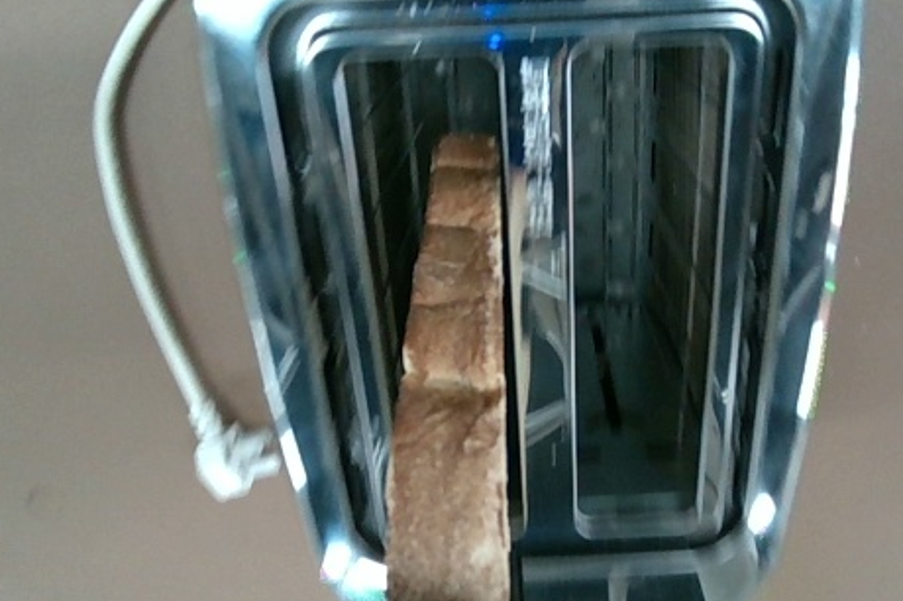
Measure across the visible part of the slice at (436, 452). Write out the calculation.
Actual size ≈ 2.0 cm
Edges: (391, 452), (505, 452)
Apparent size = 505 - 391 = 114 px
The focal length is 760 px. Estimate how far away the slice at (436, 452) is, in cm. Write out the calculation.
Distance from the camera = focal length · actual size / apparent size = 760 · 2.0 / 114 = 13.3 cm
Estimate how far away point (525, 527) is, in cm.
22.7
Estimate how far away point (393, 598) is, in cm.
12.5
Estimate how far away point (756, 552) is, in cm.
23.5
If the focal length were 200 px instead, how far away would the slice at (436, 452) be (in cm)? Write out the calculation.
Distance from the camera = focal length · actual size / apparent size = 200 · 2.0 / 114 = 3.5 cm
